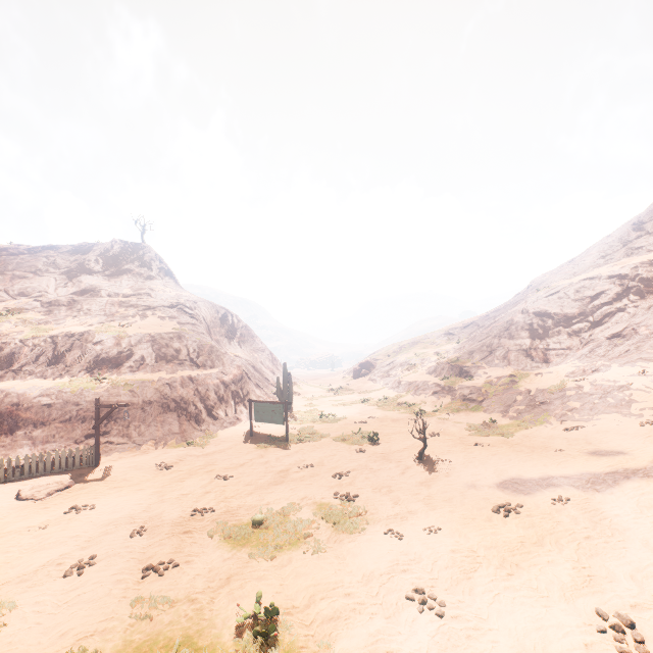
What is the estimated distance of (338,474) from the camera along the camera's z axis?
12797mm

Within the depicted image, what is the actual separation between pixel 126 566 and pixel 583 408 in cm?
1995

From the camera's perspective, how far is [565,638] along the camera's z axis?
5305mm

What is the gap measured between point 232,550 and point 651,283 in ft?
100

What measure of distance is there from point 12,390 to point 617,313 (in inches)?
1498

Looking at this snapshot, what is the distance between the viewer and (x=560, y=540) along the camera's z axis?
7.66m

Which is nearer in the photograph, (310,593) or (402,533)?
(310,593)

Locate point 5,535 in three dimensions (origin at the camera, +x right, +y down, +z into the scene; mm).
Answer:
(-9199, 5981, 9359)

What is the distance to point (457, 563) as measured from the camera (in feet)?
23.7

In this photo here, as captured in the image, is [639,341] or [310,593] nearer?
[310,593]

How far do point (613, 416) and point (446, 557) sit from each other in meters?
12.9

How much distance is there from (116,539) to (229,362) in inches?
685

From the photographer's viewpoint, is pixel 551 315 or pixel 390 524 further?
pixel 551 315

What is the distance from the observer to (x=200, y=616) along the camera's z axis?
6098 millimetres

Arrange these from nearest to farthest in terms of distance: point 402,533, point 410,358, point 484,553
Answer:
point 484,553, point 402,533, point 410,358

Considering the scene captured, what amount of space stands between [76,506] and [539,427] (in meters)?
20.3

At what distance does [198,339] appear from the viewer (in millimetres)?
27000

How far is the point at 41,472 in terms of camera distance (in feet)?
45.7

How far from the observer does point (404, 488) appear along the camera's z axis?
11.3 meters

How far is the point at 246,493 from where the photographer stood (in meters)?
11.5

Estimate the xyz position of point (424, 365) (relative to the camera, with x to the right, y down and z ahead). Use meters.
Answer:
(11.66, 4.65, 38.66)

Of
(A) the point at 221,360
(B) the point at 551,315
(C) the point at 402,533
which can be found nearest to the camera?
(C) the point at 402,533

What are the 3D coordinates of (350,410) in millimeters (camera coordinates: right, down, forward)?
(1959, 6876, 26672)
